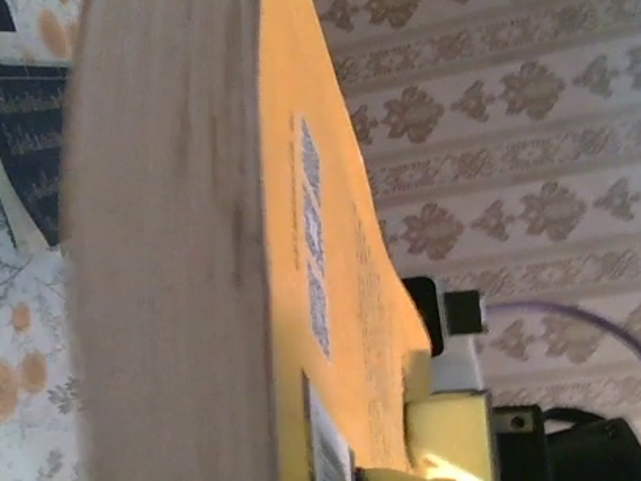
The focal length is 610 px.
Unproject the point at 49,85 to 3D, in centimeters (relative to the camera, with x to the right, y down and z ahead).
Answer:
(-21.5, -12.3, 47.2)

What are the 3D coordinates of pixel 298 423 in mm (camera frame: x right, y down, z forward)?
(-2, 20, 65)

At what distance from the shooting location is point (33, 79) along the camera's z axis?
0.451 m

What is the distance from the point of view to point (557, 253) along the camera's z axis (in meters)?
0.723

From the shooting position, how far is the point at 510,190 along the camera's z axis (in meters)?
0.732

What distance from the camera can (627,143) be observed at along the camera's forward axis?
2.356 ft

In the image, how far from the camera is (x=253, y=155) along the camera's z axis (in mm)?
63

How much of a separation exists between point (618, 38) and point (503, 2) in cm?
13.2

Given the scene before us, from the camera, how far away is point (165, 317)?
5.8 centimetres

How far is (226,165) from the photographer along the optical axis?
62 millimetres

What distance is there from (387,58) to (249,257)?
73.4 centimetres

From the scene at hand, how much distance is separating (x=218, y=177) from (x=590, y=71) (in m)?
0.756

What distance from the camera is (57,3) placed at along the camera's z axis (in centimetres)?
52.3

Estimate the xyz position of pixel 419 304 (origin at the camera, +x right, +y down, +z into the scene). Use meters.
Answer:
(0.047, 0.031, 0.297)

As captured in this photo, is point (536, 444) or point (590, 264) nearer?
point (536, 444)

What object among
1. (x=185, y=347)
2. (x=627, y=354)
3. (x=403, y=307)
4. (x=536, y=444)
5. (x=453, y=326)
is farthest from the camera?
(x=627, y=354)

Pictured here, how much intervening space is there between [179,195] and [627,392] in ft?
2.498

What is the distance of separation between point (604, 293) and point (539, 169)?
6.20 inches

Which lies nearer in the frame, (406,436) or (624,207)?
(406,436)

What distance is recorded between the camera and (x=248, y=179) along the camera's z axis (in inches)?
2.46

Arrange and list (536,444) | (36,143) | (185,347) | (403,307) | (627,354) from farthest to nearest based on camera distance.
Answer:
(627,354), (36,143), (536,444), (403,307), (185,347)

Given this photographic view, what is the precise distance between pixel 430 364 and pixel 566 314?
1.616ft

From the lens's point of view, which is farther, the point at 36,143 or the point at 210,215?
the point at 36,143
